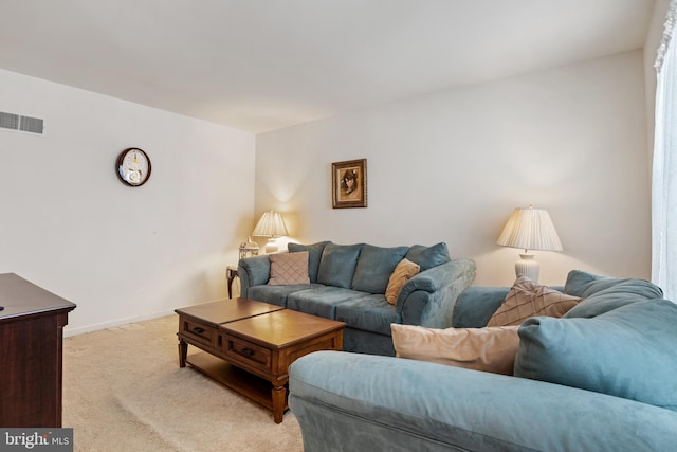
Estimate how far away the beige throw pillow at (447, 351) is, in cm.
94.4
